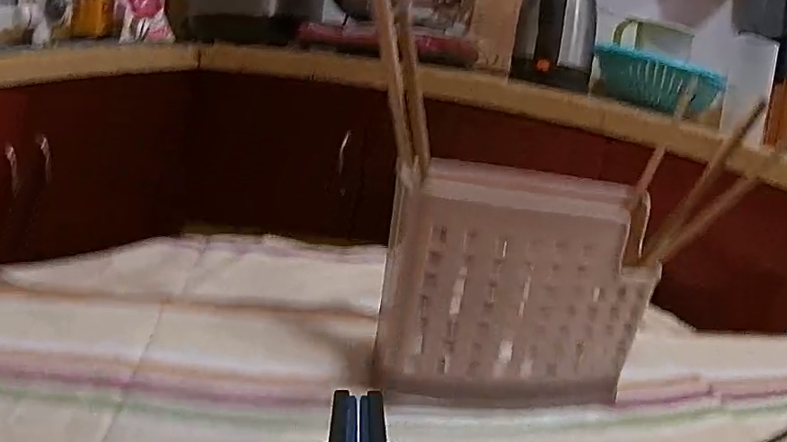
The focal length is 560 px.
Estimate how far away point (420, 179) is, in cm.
29.6
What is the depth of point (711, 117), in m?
0.942
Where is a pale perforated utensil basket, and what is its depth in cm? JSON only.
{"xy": [510, 294], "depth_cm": 31.9}
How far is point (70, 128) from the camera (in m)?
0.719
